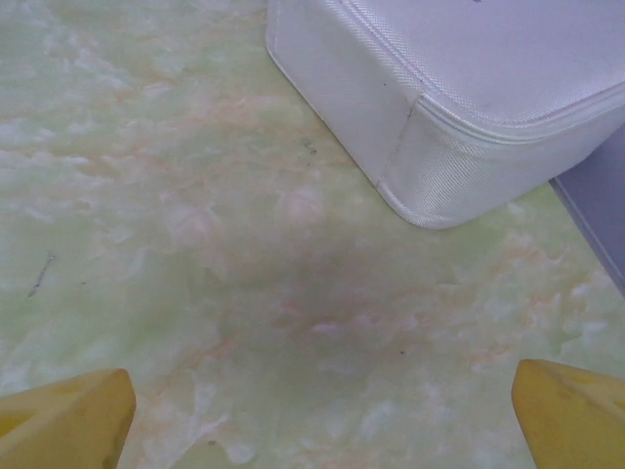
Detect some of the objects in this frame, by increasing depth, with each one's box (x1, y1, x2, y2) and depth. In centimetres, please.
1. white zippered case: [267, 0, 625, 229], 19.4 cm
2. gray flat object: [552, 127, 625, 295], 33.1 cm

